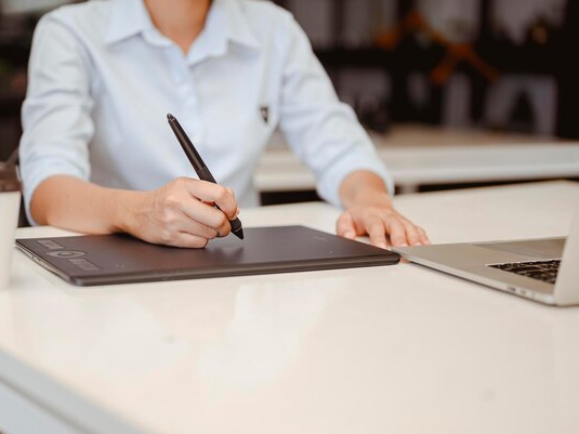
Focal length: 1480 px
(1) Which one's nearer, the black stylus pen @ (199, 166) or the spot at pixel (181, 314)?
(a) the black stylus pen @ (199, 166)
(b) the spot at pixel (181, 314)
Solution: (b)
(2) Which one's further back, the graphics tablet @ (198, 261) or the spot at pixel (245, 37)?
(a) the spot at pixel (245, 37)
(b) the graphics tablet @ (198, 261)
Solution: (a)
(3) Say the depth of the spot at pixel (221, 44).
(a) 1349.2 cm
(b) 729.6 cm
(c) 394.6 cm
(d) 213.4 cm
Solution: (d)
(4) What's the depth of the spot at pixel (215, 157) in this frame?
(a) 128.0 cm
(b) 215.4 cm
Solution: (b)
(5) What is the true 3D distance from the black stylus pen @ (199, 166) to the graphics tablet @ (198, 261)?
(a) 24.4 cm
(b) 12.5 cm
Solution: (b)
